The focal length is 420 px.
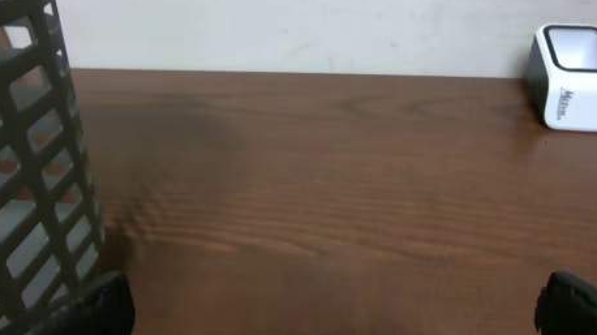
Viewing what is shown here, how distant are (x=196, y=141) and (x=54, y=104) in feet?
0.801

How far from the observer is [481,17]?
0.525 m

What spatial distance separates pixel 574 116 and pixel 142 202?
43.9 centimetres

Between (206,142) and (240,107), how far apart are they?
0.275 ft

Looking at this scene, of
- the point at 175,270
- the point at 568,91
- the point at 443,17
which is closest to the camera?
the point at 175,270

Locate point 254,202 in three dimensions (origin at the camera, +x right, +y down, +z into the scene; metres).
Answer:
(-0.036, 0.030, 0.370)

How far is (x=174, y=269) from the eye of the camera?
0.313m

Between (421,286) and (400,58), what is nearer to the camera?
(421,286)

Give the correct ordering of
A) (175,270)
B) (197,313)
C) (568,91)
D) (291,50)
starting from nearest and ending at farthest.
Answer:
(197,313), (175,270), (568,91), (291,50)

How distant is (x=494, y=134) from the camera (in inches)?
17.42

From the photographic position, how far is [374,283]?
293 millimetres

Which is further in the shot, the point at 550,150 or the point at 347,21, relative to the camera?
the point at 347,21

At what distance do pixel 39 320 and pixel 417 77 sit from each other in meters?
0.560

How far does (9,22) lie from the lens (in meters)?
0.184

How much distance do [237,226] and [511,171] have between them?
0.848 ft

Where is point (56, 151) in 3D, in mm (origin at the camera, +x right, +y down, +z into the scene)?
(-122, -8, 223)

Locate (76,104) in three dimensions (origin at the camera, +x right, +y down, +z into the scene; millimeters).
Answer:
(-121, -35, 240)

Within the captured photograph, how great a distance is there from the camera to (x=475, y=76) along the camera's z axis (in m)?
0.571

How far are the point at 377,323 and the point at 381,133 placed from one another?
23.6 centimetres

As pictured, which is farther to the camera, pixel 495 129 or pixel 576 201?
pixel 495 129

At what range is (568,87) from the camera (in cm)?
40.9

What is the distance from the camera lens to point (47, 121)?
0.227 metres

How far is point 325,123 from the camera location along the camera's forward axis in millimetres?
481
